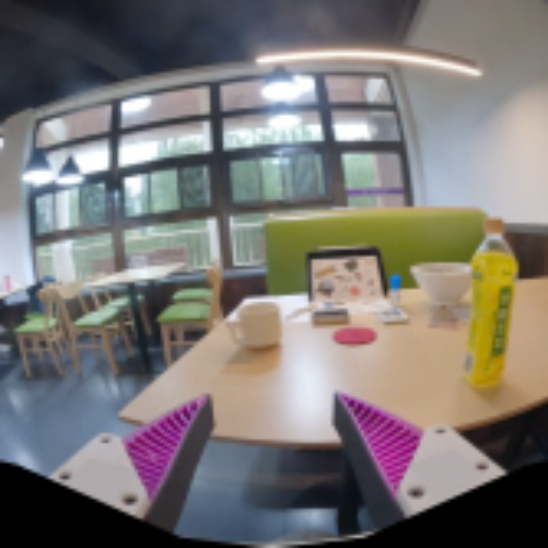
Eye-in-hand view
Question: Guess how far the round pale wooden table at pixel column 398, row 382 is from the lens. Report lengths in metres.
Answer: ~0.355 m.

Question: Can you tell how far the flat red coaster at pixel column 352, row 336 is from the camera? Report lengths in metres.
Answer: ~0.553 m.

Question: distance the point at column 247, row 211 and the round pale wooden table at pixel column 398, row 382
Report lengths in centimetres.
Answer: ~306.8 cm.

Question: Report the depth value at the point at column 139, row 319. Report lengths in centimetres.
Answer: ~215.5 cm.

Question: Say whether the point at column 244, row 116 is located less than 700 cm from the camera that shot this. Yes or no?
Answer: Yes.

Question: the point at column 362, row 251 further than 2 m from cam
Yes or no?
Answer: No.

